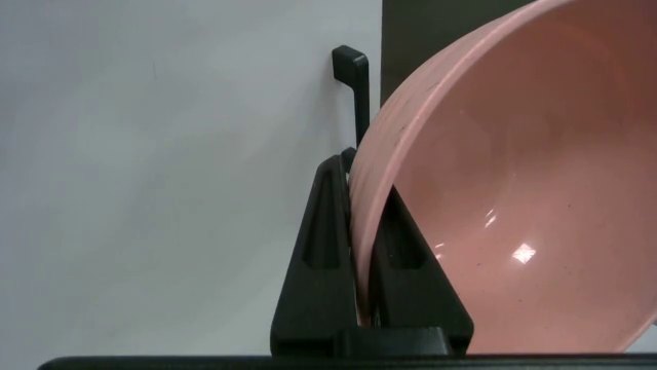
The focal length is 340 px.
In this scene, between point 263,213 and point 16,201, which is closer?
point 16,201

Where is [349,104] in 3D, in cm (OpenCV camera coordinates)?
(1.6, -6.3, 24.7)

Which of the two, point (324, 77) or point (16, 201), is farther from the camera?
point (324, 77)

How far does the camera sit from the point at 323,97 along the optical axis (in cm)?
22.7

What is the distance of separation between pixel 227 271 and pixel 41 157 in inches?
5.38

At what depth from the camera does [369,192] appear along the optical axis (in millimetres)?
88

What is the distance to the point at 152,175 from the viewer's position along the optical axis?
17.4 cm

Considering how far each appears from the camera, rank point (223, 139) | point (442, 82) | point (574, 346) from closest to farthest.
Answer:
point (442, 82) < point (574, 346) < point (223, 139)

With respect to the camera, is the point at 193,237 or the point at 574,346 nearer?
the point at 574,346

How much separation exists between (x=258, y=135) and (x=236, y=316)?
15.9 cm

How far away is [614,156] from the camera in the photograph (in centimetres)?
14.9

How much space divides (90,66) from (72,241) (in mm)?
86

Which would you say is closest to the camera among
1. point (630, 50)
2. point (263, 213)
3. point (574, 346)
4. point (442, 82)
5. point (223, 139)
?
point (442, 82)

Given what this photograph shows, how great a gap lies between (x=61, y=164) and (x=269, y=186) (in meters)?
0.116

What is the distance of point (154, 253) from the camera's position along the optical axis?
0.648 feet

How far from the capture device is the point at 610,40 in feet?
0.385

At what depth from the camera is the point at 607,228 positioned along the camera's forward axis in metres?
0.159

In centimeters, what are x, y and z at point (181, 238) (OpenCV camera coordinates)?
(-9.0, 3.0, 20.5)

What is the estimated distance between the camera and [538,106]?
14.3 centimetres

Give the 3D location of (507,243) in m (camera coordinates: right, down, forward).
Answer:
(0.090, 0.027, 0.168)

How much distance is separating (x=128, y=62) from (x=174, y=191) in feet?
0.233

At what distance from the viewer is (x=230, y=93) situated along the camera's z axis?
18.0 centimetres

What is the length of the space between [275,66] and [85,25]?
90mm
